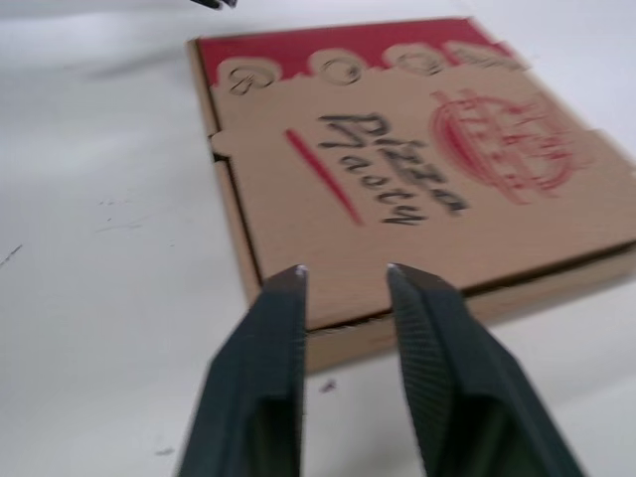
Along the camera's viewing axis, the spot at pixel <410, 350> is 8.1 cm out.
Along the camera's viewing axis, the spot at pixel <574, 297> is 18.4 cm out.
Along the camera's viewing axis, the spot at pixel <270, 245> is 14.4 cm out.
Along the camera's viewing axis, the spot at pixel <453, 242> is 15.1 cm out.
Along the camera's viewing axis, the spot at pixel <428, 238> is 15.1 cm out.
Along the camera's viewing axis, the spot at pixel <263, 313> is 7.4 cm out.
